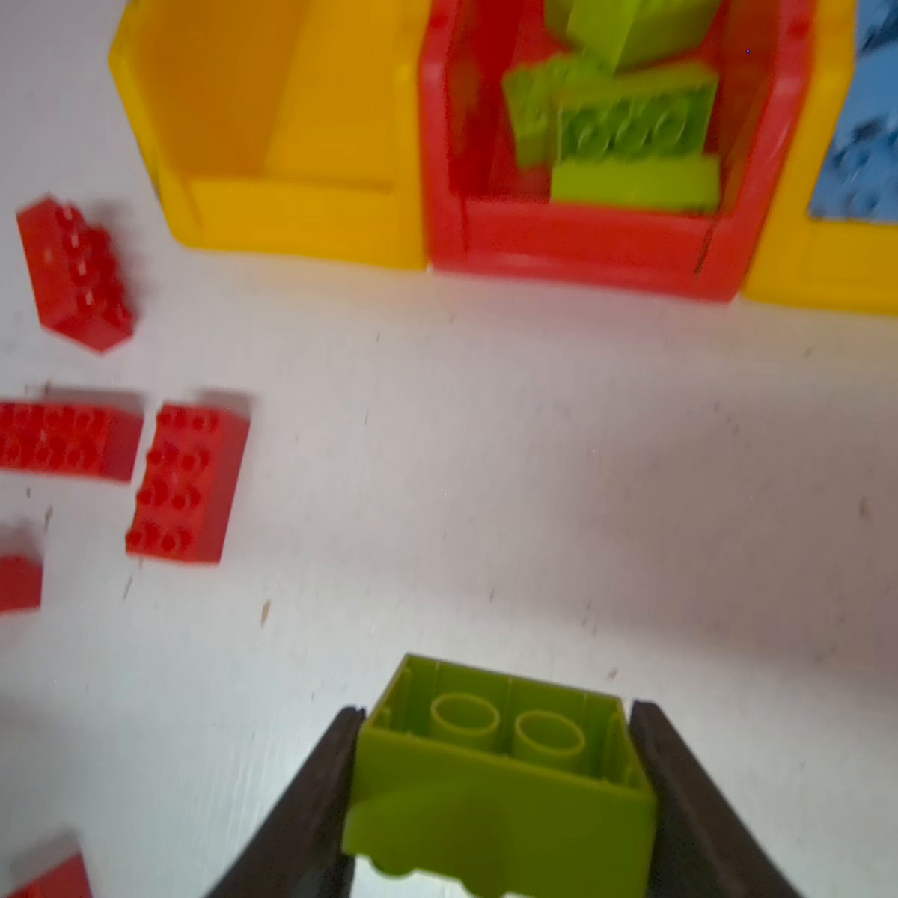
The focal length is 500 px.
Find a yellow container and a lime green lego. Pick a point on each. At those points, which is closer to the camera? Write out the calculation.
Yellow container: at (268, 91), depth ≈ 25.5 cm
Lime green lego: at (502, 793), depth ≈ 7.9 cm
Depths: 7.9 < 25.5
Closer: lime green lego
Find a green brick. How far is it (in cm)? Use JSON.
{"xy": [667, 185], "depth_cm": 19.4}
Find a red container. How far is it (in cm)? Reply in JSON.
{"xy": [497, 229], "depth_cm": 19.6}
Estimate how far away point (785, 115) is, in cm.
15.3
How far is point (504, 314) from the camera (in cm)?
23.1
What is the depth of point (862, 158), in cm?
18.0
